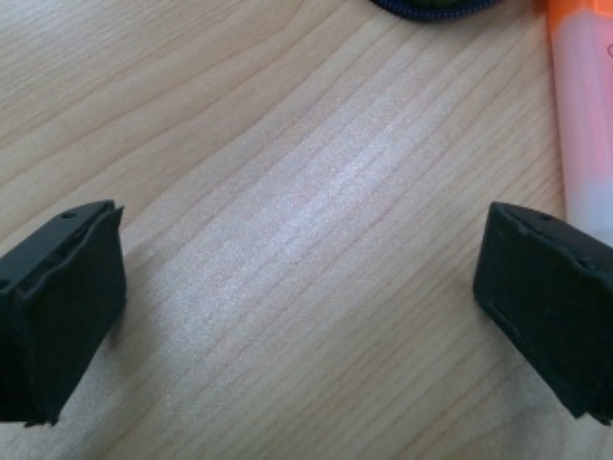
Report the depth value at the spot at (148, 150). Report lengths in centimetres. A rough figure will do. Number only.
11

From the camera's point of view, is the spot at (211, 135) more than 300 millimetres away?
no

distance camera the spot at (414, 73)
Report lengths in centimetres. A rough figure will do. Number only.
13

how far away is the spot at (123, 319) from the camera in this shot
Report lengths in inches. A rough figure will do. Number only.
4

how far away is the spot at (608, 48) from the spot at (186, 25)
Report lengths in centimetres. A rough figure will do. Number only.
13

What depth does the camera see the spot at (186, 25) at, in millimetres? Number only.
134

